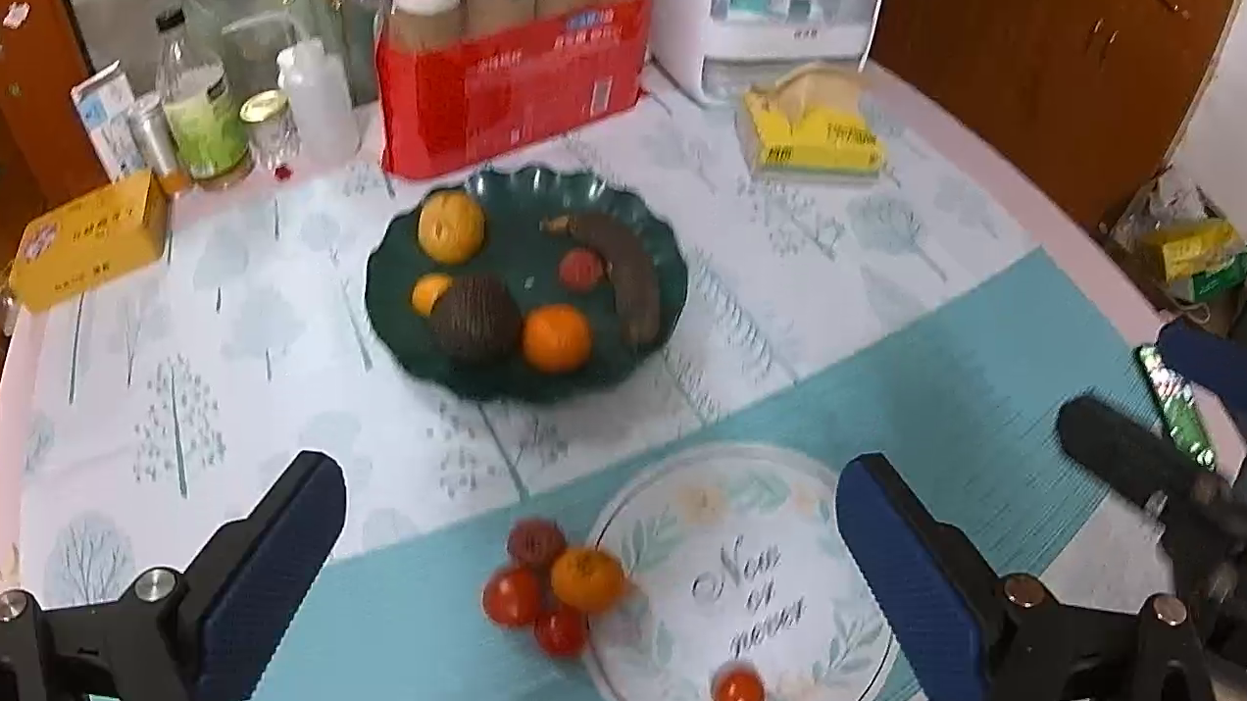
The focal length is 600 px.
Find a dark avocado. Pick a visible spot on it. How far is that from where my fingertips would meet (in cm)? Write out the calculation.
Where the fingertips would meet: at (582, 447), depth ~ 13.1 cm
Dark avocado: at (475, 317), depth ~ 37.4 cm
Forward = object depth - fingertip depth = 37.4 - 13.1 = 24.3 cm
Right of the fingertips ~ -6.7 cm
Down from the fingertips ~ -1.8 cm
Total distance = sqrt(forward**2 + right**2 + down**2) = sqrt(24.3**2 + (-6.7)**2 + (-1.8)**2) = 25.3 cm
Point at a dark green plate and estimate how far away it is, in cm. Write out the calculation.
Position in the image: (379, 301)
Opposite edges: (365, 282), (689, 287)
Span in the image = sqrt((689 - 365)**2 + (287 - 282)**2) = 324 px
Real span ~ 24.0 cm
Depth = focal length * real span / span in the image = 600 * 24.0 / 324 = 44.4 cm
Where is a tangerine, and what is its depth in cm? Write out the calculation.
Position in the image: (555, 338)
Opposite edges: (522, 338), (593, 338)
Span in the image = 593 - 522 = 71 px
Real span ~ 4.6 cm
Depth = focal length * real span / span in the image = 600 * 4.6 / 71 = 38.9 cm
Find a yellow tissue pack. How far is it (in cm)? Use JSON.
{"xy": [813, 136], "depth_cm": 52.9}
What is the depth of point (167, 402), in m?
0.38
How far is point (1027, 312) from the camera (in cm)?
45.7
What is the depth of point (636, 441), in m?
0.38
